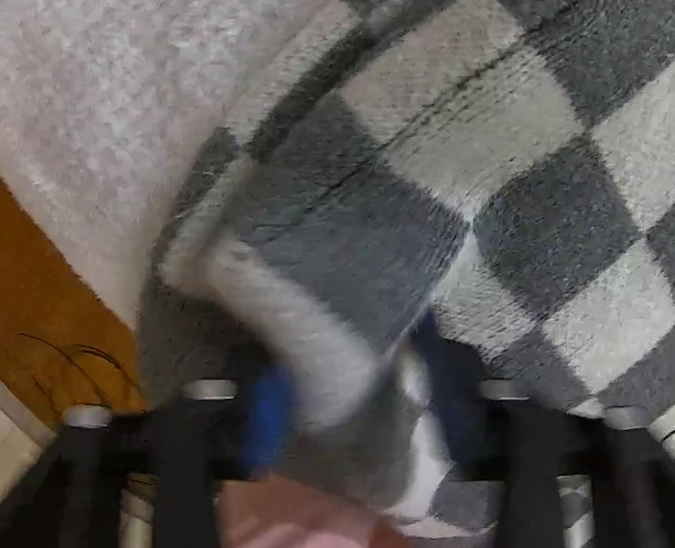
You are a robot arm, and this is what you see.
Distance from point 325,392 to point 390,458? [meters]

0.032

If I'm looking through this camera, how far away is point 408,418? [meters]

0.116

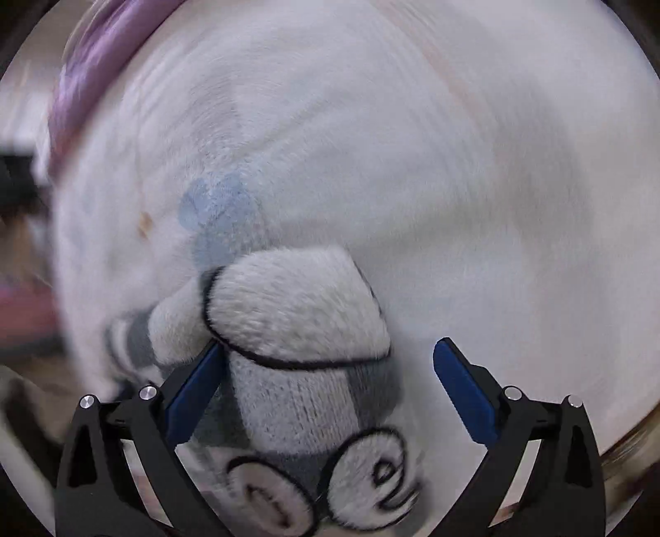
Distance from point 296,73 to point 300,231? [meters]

0.100

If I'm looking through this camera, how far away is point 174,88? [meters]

0.155

